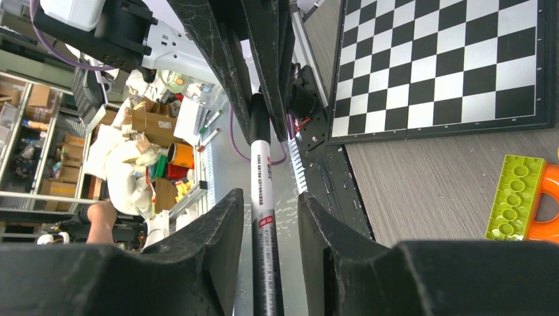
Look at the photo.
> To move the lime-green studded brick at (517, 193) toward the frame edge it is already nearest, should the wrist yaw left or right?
left
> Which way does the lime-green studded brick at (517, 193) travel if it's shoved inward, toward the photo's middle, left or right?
left
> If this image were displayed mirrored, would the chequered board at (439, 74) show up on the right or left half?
left
